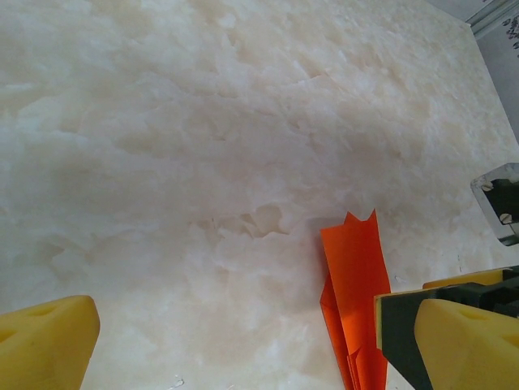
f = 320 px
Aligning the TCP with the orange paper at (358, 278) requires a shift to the right.
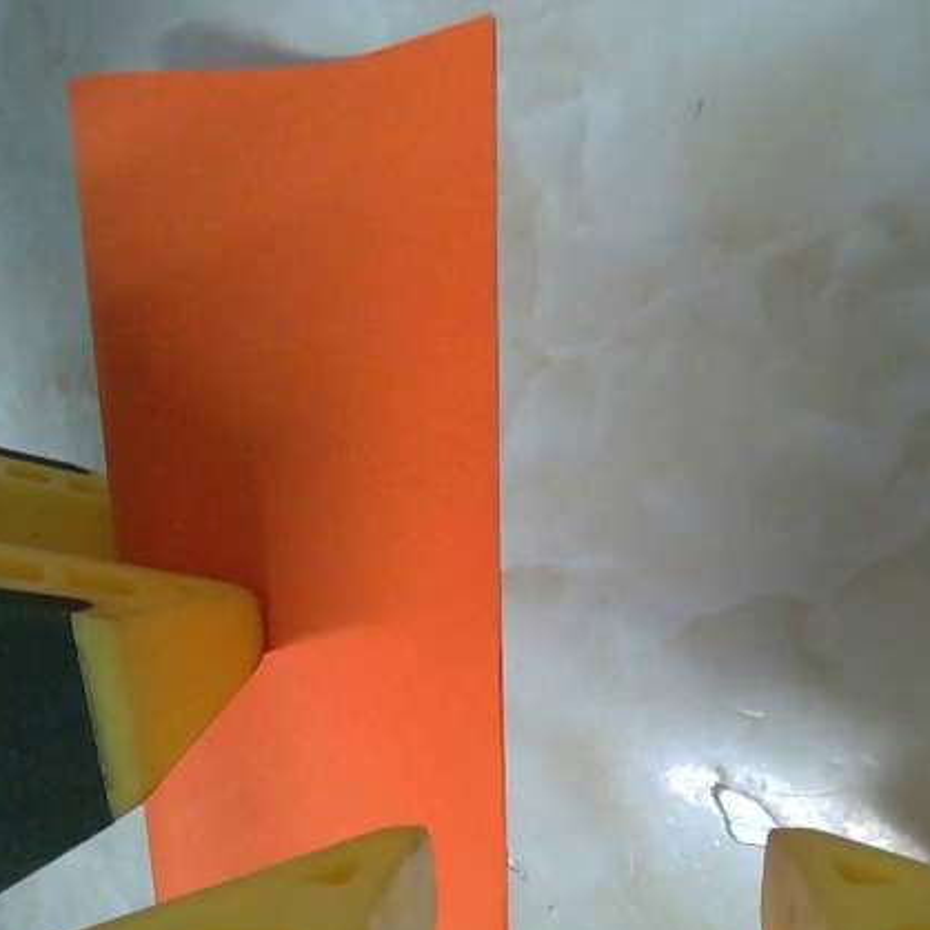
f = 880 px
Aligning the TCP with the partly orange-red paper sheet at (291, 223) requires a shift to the left.
